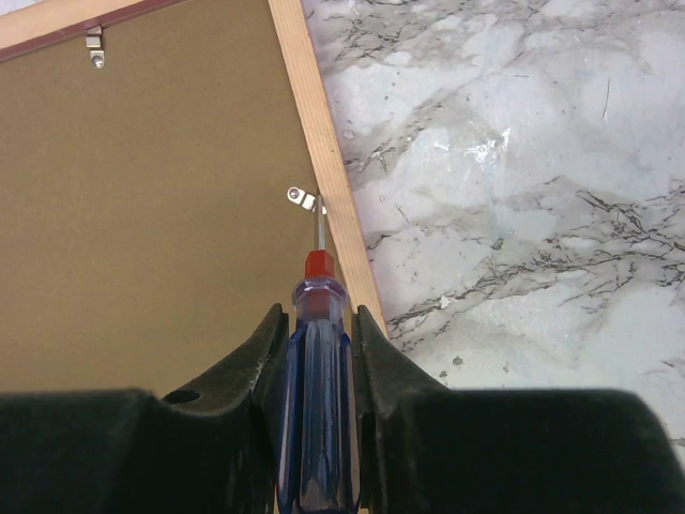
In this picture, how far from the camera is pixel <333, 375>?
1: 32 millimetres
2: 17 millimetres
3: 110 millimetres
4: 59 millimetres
3
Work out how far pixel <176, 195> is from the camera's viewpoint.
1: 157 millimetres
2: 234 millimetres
2
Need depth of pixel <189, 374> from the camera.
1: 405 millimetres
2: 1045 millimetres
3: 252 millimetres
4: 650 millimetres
3
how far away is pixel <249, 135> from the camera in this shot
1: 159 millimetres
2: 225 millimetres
2
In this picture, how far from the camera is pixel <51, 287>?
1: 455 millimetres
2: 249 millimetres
2
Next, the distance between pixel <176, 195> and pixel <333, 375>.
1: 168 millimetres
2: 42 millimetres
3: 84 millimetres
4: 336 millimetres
1
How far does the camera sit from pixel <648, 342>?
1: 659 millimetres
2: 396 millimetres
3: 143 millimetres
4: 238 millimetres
4
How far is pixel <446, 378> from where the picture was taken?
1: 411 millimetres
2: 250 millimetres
2
